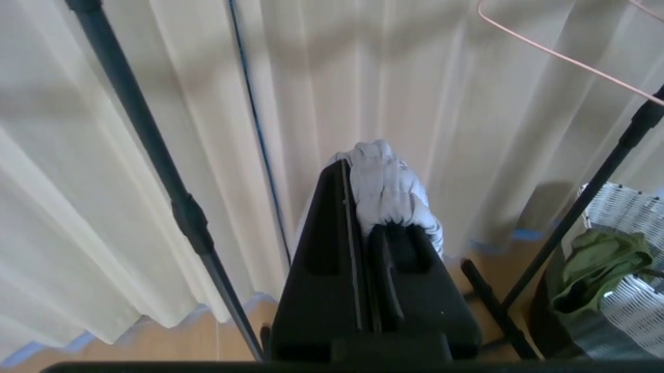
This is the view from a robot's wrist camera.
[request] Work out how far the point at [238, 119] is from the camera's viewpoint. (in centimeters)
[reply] The camera is 63.0 centimeters from the point at [238, 119].
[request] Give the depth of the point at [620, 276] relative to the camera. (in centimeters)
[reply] Looks like 67.9 centimeters.
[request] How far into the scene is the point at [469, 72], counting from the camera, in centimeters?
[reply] Roughly 73.0 centimeters from the viewpoint.
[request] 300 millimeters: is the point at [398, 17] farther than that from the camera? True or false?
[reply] true
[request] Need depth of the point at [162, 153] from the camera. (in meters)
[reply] It's about 0.346 meters away.
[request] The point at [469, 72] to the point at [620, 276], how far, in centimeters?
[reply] ~52.7 centimeters
